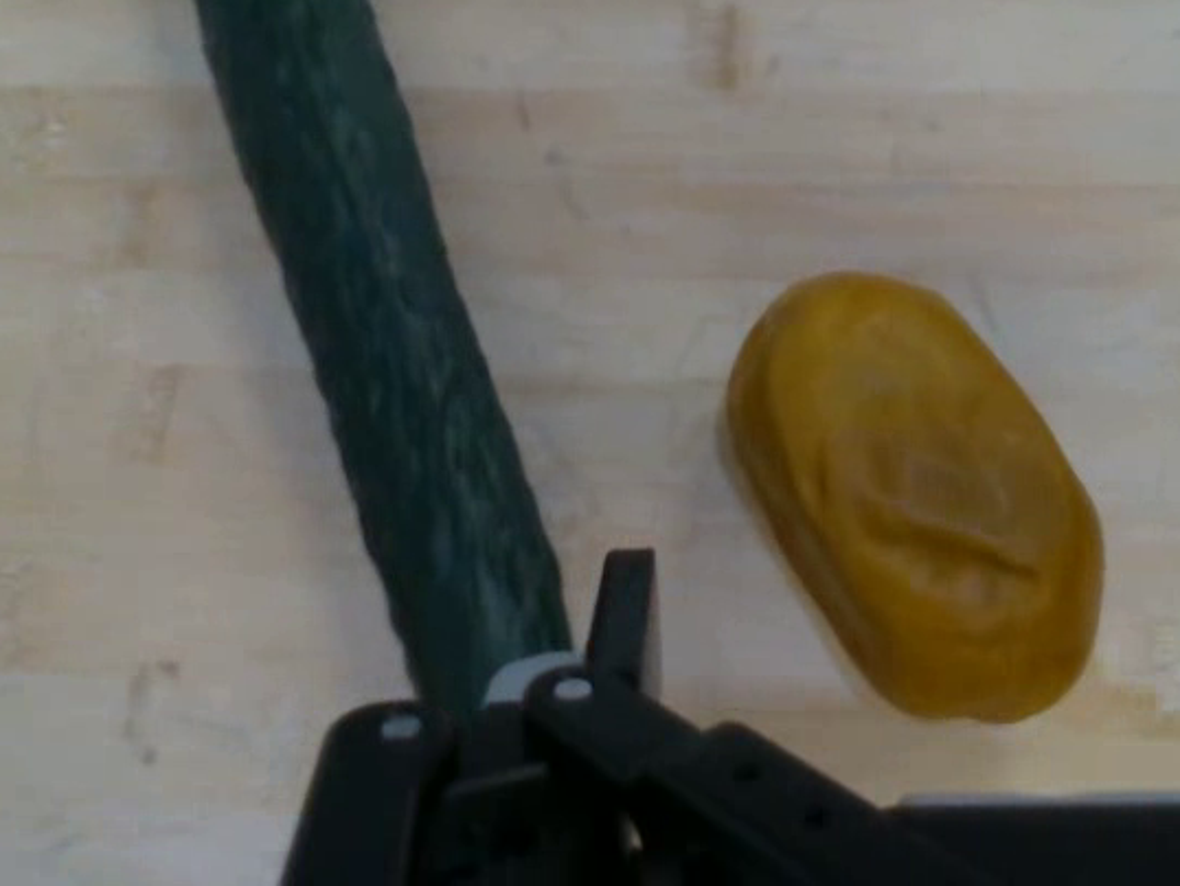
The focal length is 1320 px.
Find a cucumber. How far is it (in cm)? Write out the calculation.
Pixel: (308, 86)
Edges: (285, 283), (439, 232)
Apparent span = √((439 - 285)² + (283 - 232)²) = 162 px
True span ≈ 3.7 cm
Depth = focal length × true span / apparent span = 1320 × 3.7 / 162 = 30.1 cm
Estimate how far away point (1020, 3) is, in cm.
33.7
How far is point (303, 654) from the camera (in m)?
0.308
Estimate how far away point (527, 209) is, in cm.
33.5
